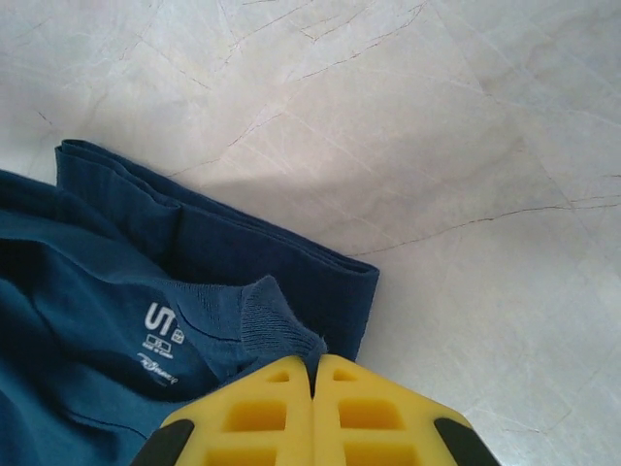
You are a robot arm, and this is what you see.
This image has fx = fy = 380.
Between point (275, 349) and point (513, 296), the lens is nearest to point (275, 349).
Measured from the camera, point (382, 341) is 5.8 inches away.
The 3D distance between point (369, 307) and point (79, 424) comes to 6.0 inches.
